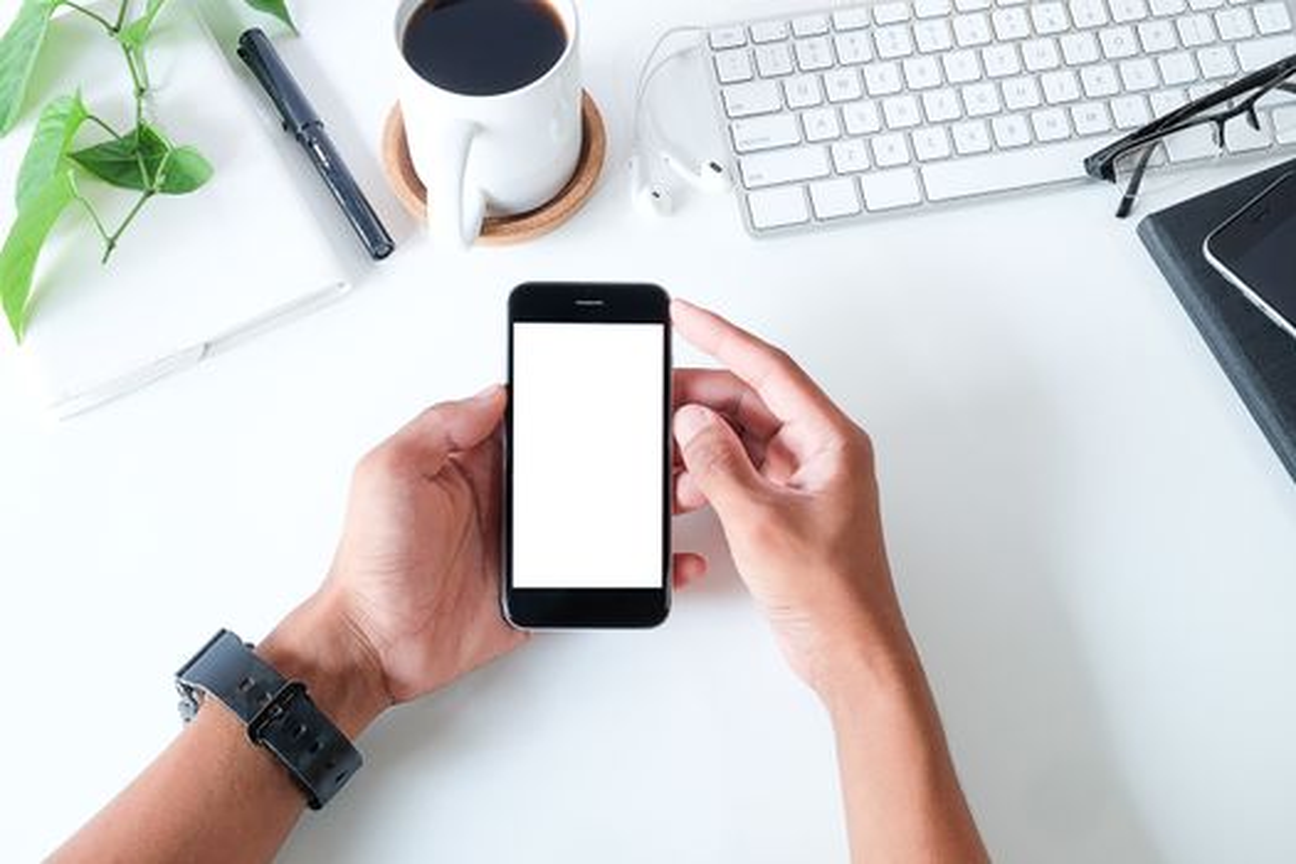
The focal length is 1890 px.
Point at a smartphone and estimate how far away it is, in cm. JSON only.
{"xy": [588, 457], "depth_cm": 80.0}
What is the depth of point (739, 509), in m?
0.777
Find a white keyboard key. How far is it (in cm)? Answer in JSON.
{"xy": [1005, 171], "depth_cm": 88.2}
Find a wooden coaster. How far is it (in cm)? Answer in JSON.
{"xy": [509, 223], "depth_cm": 86.1}
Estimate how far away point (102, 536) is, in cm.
81.9
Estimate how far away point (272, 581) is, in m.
0.814
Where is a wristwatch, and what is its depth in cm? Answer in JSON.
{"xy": [270, 714], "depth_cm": 77.4}
